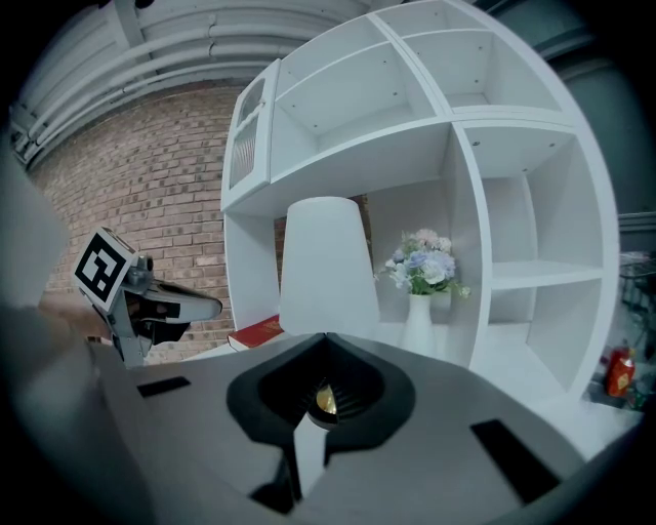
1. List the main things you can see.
white shelving unit, lampshade, vase of flowers, red book, gripper with a black-and-white marker
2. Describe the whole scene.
A large white shelving unit with mostly empty compartments stands in front of a brick wall. A white shade, a white vase of pale flowers and a red book are in its lower part. A gripper-like device with a square black-and-white marker is on the left, and white pipes run along the ceiling.
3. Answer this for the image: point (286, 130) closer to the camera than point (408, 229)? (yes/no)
Yes
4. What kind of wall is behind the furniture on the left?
It is a brick wall.
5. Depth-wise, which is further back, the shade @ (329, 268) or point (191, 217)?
Point (191, 217)
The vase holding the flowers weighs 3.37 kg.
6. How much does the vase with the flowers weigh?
The vase weighs 3.37 kg.
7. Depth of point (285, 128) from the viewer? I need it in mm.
398 millimeters
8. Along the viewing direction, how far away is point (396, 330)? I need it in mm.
432 millimeters
